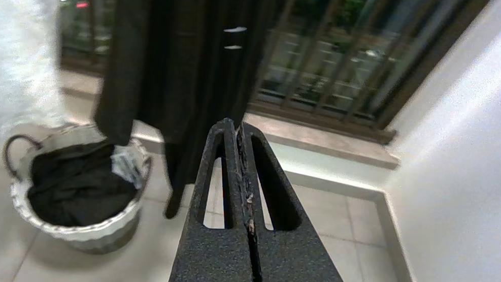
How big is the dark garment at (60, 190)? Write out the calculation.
Real size: about 24.1 cm
Opposite edges: (29, 198), (118, 176)
Apparent size = sqrt((118 - 29)^2 + (198 - 176)^2) = 92 px
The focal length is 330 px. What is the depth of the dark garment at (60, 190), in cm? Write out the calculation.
Distance = focal length * real size / apparent size = 330 * 24.1 / 92 = 86.4 cm
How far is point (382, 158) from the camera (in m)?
1.271
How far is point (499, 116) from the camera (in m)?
0.932
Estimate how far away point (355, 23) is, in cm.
105.1
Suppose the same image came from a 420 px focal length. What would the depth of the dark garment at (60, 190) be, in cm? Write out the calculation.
Distance = focal length * real size / apparent size = 420 * 24.1 / 92 = 110.0 cm
